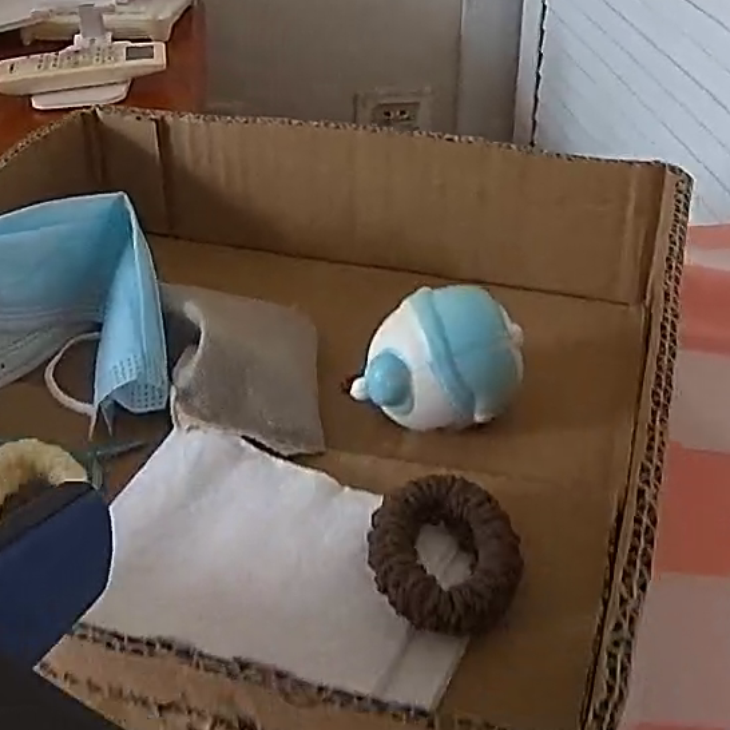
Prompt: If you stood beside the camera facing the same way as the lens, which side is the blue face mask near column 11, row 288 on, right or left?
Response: Left.

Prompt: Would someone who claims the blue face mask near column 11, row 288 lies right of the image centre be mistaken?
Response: Yes.

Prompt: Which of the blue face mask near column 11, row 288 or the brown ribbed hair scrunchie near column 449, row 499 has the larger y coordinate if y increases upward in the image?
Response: The blue face mask.

